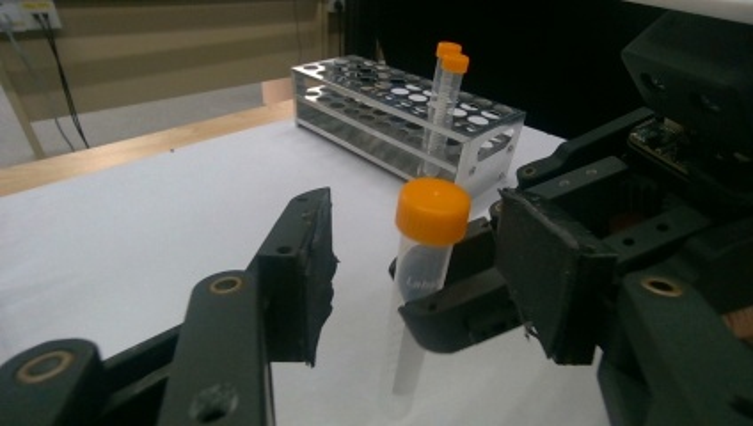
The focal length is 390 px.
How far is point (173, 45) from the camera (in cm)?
137.7
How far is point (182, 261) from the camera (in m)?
0.28
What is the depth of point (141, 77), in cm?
135.9
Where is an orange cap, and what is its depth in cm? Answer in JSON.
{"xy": [432, 201], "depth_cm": 11.0}
